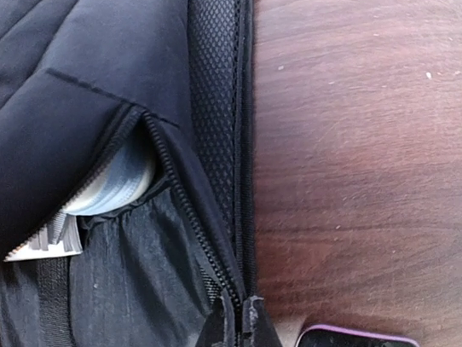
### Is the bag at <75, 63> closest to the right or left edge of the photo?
Left

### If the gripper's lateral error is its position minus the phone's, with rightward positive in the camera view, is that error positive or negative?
Negative

